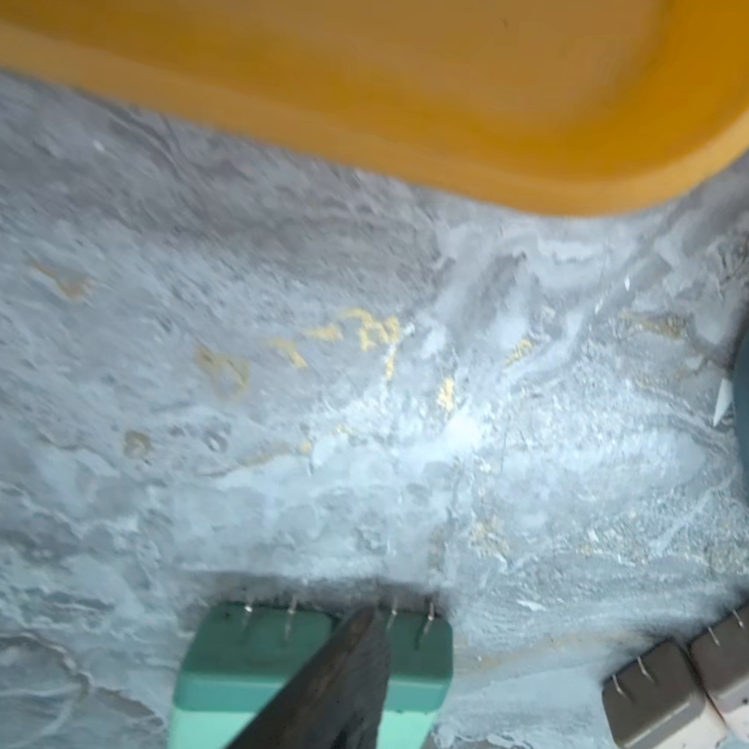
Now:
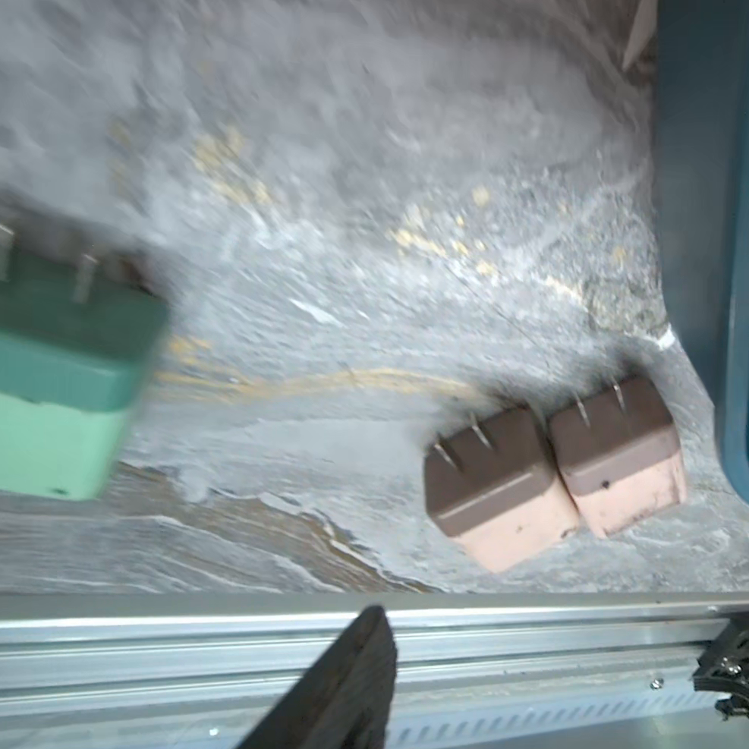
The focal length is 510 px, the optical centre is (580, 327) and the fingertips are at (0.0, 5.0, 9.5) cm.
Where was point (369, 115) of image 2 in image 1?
[567, 490]
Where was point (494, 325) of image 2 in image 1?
[644, 588]
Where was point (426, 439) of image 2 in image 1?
[601, 675]
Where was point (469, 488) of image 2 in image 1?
[644, 718]
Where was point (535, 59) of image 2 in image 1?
[660, 437]
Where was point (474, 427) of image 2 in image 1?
[637, 662]
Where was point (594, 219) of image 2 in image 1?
[706, 509]
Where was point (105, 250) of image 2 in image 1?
[419, 596]
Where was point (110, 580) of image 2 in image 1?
out of view
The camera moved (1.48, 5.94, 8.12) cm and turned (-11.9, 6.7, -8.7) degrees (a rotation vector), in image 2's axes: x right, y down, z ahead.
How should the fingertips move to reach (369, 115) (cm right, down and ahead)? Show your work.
Match in image 1: (567, 490)
Lens distortion: small, but non-square pixels can throw off triangulation
Estimated depth ≈ 11.7 cm
Right of the camera ≈ -4.8 cm
Down from the camera ≈ -4.6 cm
From the fingertips = (right, down, depth) - fingertips = (-4.8, -4.6, 11.7) - (0.0, 5.0, 9.5) = (-4.8, -9.6, 2.2) cm
Would closing now pinch that exact spot? no
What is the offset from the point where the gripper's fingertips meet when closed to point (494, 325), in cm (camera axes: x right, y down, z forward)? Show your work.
Match in image 1: (644, 588)
Lens distortion: small, but non-square pixels can throw off triangulation
Estimated depth ≈ 15.7 cm
Right of the camera = (x - centre x) · depth / focal length = (494 - 580) · 15.7 / 510 = -2.6 cm
Down from the camera = (y - centre y) · depth / focal length = (325 - 327) · 15.7 / 510 = -0.1 cm
From the fingertips = (right, down, depth) - fingertips = (-2.6, -0.1, 15.7) - (0.0, 5.0, 9.5) = (-2.6, -5.1, 6.2) cm
Would closing now pinch that exact spot? no
